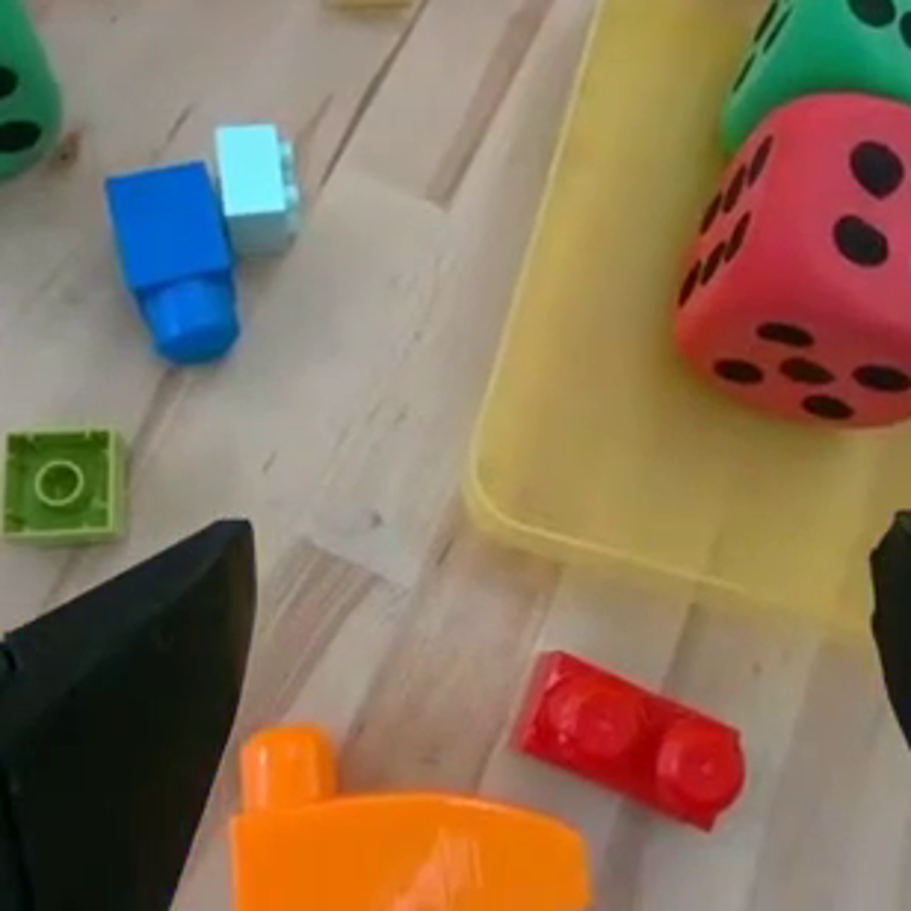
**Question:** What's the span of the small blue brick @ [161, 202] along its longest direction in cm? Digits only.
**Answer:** 6.1

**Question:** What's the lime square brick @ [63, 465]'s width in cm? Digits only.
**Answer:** 3.4

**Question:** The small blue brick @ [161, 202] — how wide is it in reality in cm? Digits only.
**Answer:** 3.3

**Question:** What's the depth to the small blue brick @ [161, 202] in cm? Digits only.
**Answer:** 29.9

